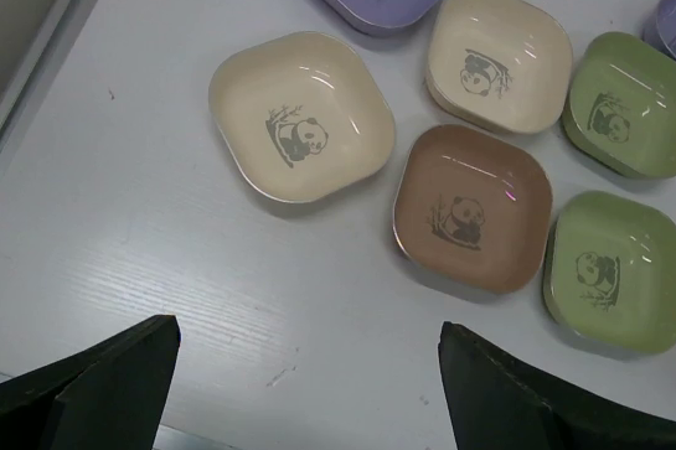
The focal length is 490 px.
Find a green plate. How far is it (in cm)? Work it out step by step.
Position in the image: (615, 283)
Edges: (601, 339), (640, 205)
Size in pixels = sqrt((640 - 601)**2 + (339 - 205)**2) = 140 px
Physical size ~ 13.7 cm
Depth = focal length * physical size / size in pixels = 490 * 13.7 / 140 = 48.0 cm
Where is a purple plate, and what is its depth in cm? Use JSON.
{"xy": [378, 4], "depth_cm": 47.7}
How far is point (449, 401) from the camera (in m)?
0.14
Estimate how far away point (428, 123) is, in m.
0.47
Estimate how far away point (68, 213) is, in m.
0.39
